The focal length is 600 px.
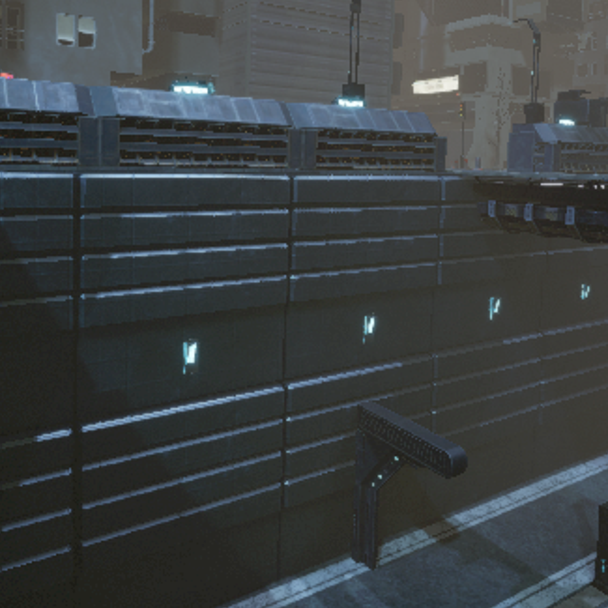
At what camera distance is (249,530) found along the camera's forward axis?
18349mm

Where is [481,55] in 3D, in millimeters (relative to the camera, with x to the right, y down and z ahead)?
(14789, -21022, 49272)

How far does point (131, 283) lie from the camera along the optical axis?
14.3 metres

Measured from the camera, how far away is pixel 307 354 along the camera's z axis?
18301mm

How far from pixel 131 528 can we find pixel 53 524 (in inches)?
81.4

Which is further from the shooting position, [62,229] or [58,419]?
[58,419]

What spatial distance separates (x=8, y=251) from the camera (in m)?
12.4

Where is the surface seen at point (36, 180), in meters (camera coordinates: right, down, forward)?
(-5.92, -2.71, 12.37)

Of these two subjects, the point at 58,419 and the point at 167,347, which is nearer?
the point at 58,419

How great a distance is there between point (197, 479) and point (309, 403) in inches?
153

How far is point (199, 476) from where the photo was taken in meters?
16.7

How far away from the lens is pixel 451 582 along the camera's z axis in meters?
20.2

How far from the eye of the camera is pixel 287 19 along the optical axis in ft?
90.3

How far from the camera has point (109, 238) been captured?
44.9ft

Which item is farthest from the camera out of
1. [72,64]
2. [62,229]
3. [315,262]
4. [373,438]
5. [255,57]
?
[255,57]

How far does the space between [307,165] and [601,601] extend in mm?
14975

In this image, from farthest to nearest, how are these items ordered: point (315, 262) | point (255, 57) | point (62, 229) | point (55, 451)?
point (255, 57), point (315, 262), point (55, 451), point (62, 229)

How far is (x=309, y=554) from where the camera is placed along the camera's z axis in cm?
1995

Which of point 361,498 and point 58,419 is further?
point 361,498

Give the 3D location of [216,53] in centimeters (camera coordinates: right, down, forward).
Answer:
(-454, -1293, 2882)

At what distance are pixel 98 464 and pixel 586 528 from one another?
1724 centimetres

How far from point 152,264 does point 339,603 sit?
36.4 feet

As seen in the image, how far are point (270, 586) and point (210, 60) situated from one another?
900 inches
